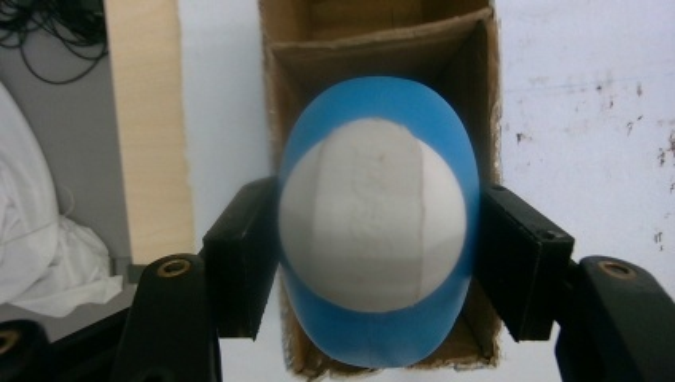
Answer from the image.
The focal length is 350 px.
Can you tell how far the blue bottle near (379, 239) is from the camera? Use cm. 7.2 cm
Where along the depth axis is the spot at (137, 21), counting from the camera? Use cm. 34.2 cm
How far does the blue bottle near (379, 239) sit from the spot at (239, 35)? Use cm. 30.8 cm
